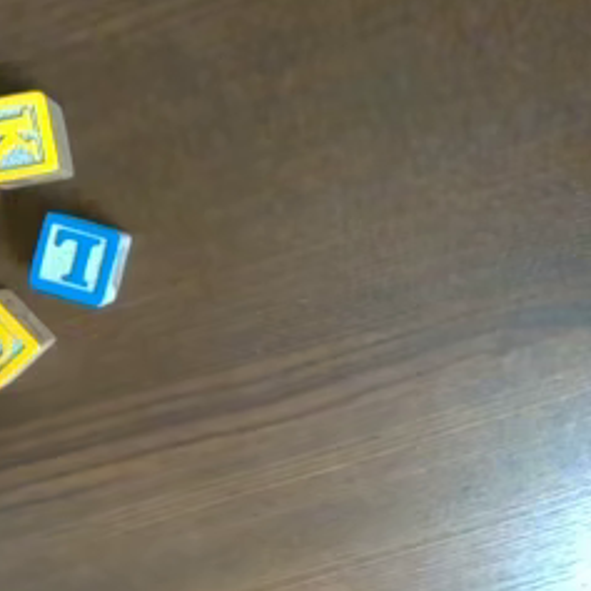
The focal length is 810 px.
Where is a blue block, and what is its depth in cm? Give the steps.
Location: (83, 250)
Endpoints: (38, 249), (120, 273)
Size in the image = √((120 − 38)² + (273 − 249)²) = 85 px
Real size ≈ 3.3 cm
Depth = focal length × real size ÷ size in the image = 810 × 3.3 ÷ 85 = 31.4 cm
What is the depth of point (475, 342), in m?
0.35
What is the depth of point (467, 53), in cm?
33.6
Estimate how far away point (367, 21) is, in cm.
33.4
